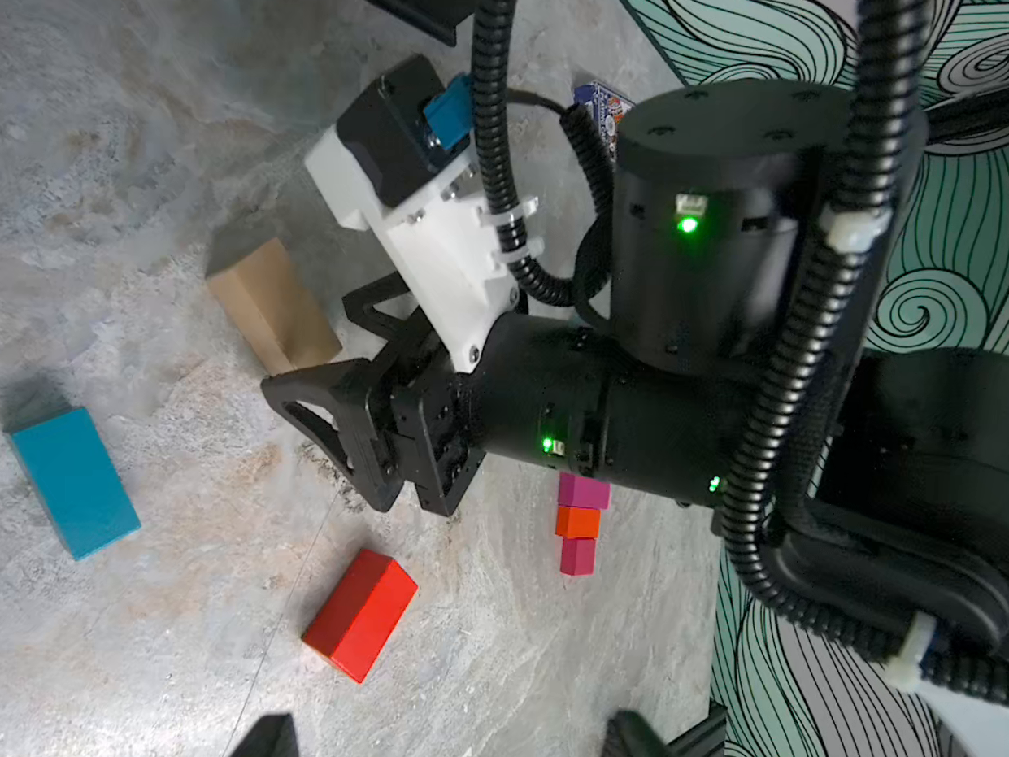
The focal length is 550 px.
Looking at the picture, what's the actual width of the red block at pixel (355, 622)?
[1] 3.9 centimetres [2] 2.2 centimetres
1
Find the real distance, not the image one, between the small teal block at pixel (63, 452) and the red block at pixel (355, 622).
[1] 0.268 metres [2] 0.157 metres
2
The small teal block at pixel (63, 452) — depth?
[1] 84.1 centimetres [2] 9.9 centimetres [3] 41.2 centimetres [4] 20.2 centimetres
4
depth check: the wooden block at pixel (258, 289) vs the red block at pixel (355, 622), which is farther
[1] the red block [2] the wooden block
1
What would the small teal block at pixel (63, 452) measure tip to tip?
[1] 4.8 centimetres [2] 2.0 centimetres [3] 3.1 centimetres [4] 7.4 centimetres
1
